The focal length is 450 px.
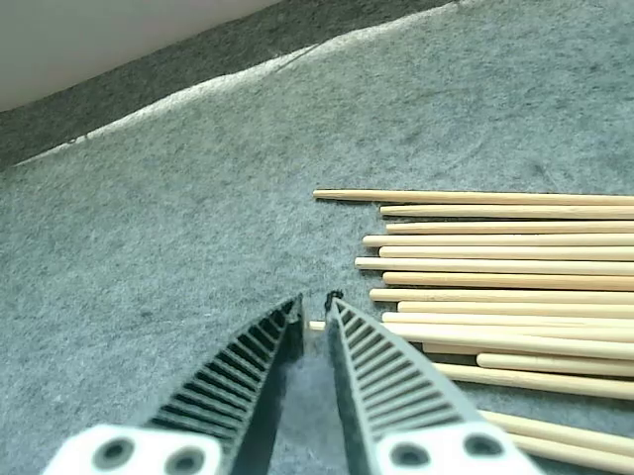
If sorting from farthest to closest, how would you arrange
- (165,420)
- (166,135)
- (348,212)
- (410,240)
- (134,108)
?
(134,108) > (166,135) > (348,212) > (410,240) > (165,420)

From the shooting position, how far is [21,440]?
0.734 feet

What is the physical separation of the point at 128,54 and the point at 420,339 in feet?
1.31

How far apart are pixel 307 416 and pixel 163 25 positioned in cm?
38.3

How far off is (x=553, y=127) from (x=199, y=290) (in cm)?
19.9

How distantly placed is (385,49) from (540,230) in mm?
174

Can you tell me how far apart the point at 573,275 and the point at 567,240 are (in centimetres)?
1.5

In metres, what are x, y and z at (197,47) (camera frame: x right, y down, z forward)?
(-0.107, -0.171, 0.402)

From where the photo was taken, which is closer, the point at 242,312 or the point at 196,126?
the point at 242,312

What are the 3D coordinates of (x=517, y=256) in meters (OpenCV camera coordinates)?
(0.084, 0.008, 0.188)

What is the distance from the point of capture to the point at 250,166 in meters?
0.28

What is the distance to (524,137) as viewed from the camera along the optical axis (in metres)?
0.23

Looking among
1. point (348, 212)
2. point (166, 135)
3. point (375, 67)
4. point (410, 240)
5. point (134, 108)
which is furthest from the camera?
point (134, 108)

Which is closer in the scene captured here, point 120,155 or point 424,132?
point 424,132

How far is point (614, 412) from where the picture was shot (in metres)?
0.15

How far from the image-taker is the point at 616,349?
0.15 meters

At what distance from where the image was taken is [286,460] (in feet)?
0.55

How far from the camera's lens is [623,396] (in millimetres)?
148

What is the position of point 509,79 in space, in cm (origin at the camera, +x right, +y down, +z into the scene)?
(10.8, -8.8, 25.0)

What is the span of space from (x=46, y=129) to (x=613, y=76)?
1.443 ft

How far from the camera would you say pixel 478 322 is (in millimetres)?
177

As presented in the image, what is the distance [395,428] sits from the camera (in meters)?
0.08

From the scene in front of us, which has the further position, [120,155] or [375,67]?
[120,155]
